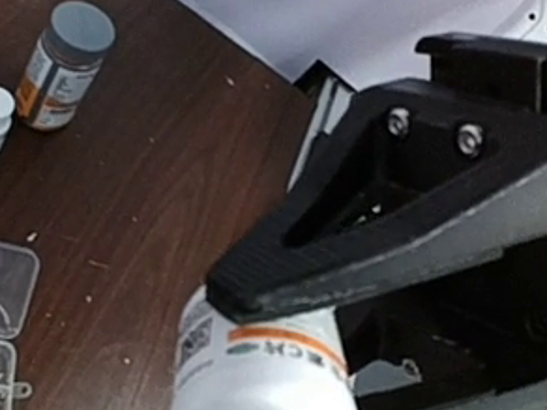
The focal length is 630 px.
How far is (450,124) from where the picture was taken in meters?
0.14

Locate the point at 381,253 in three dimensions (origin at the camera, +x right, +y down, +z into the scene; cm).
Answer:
(1.9, 0.9, 11.2)

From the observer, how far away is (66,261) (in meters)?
0.47

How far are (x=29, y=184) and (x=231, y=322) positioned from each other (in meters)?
0.41

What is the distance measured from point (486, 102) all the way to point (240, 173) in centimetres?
48.6

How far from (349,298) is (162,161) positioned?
47.5 cm

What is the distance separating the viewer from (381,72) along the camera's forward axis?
2.568 feet

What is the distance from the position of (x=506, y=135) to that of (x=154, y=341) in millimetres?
398

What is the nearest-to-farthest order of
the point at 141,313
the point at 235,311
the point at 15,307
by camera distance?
1. the point at 235,311
2. the point at 15,307
3. the point at 141,313

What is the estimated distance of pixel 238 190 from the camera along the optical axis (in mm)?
609

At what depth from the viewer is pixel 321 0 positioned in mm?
732

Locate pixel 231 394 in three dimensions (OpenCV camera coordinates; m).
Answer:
(-0.006, 0.029, 0.093)

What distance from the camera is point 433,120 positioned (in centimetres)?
14.2

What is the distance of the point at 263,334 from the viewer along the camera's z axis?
0.349 feet

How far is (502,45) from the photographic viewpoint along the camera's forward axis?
15.2cm

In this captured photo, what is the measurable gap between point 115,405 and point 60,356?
0.05 metres

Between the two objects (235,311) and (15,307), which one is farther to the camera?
(15,307)

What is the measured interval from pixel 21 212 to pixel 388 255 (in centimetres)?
41.1

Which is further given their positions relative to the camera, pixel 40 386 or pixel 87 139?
pixel 87 139

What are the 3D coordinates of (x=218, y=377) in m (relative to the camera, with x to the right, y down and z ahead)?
(-0.009, 0.028, 0.098)

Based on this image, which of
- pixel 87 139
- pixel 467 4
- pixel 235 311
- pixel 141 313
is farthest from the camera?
pixel 467 4

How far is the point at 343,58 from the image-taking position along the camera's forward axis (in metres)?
0.78

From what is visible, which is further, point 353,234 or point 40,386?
point 40,386
